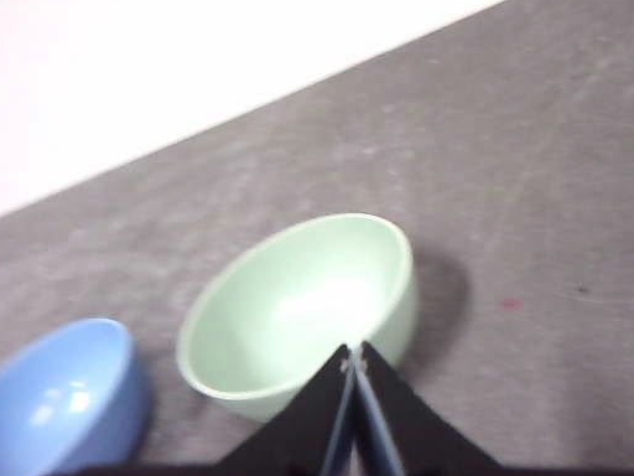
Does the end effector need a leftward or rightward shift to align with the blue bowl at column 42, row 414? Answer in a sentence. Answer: The lateral correction needed for the blue bowl at column 42, row 414 is to the left.
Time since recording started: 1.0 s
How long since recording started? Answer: 1.0 s
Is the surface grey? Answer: Yes, it is.
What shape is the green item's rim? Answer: The rim is a rounded oval.
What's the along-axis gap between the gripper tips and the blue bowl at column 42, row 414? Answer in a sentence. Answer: Looking down the gripper's axis, the fingertips are behind the blue bowl at column 42, row 414 by 202 mm.
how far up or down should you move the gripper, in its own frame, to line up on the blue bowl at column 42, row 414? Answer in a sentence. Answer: In the gripper frame, the vertical correction needed to align with the blue bowl at column 42, row 414 is 171 mm down.
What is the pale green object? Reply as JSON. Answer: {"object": "bowl"}
